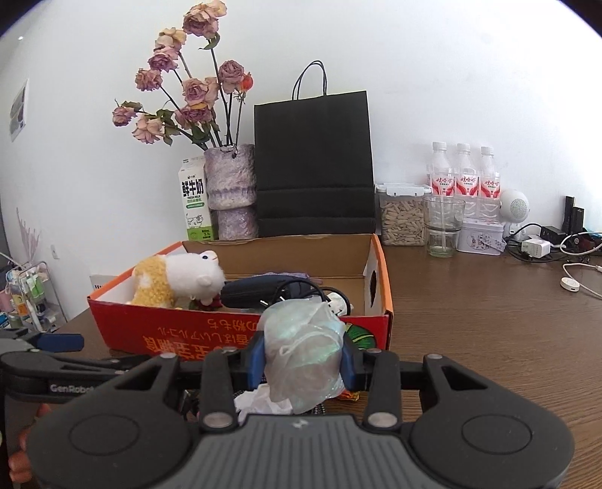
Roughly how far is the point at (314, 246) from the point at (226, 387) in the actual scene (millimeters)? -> 360 millimeters.
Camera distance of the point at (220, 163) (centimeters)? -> 58.2 centimeters.
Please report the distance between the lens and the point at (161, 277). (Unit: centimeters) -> 30.4 centimeters.
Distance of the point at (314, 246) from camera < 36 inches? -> Yes.
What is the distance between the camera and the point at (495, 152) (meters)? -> 0.511 meters.
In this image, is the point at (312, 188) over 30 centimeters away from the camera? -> Yes.
